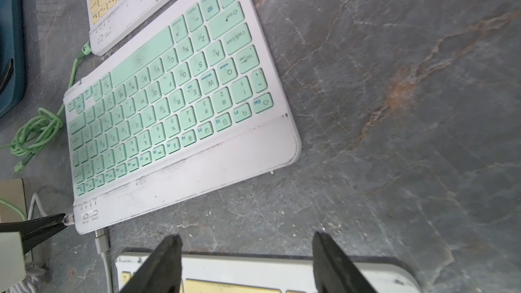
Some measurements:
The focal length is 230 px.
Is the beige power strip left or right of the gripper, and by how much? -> left 0.355 metres
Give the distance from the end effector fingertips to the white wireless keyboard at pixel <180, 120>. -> 0.119 metres
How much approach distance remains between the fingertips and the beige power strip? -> 0.191 metres
